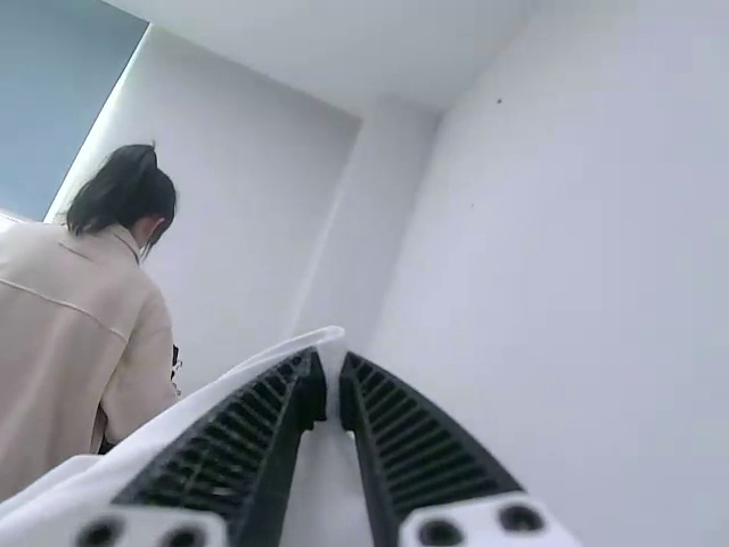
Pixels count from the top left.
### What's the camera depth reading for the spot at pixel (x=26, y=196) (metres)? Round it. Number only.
1.9

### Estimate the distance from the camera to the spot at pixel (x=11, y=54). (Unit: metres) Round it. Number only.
2.0

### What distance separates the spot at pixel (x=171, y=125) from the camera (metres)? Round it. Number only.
2.0

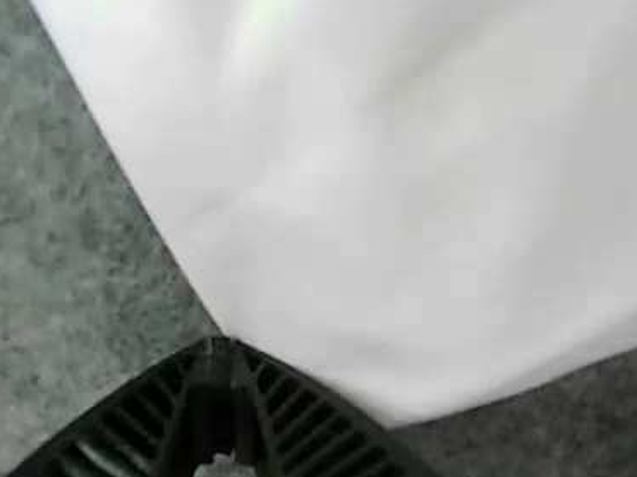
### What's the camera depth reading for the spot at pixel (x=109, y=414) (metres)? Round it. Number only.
0.1

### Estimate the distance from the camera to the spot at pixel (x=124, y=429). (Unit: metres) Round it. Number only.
0.1

